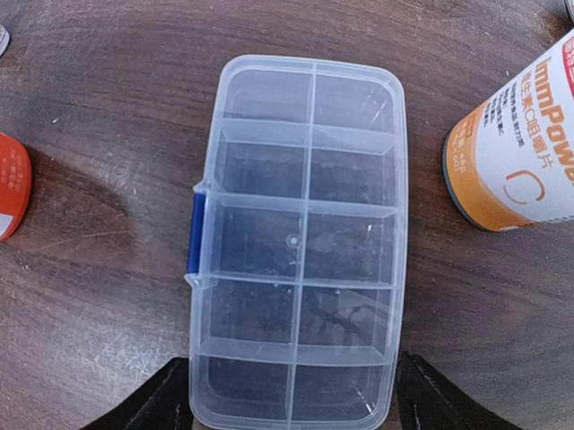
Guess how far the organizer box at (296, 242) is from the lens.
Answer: 4.0 inches
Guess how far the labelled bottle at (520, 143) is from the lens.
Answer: 2.7 inches
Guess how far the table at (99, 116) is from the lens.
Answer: 4.5 inches
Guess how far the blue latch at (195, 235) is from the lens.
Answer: 3.4 inches
